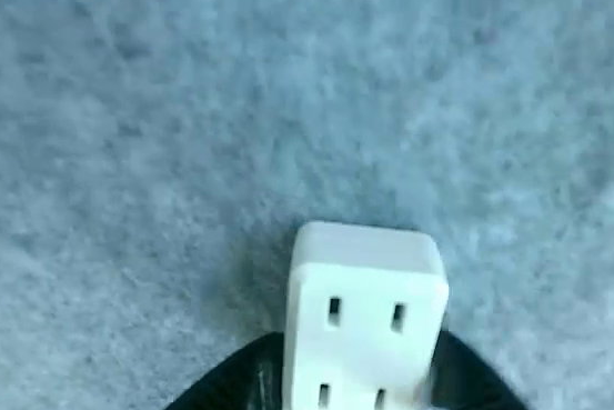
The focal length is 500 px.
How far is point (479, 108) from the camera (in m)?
0.094
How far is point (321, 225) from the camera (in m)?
0.103
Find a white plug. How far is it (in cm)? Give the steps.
Location: (366, 293)
Opposite edges: (286, 330), (434, 346)
Apparent span = √((434 − 286)² + (346 − 330)²) = 149 px
Actual span ≈ 2.9 cm
Depth = focal length × actual span ÷ apparent span = 500 × 2.9 ÷ 149 = 9.7 cm
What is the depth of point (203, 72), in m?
0.093
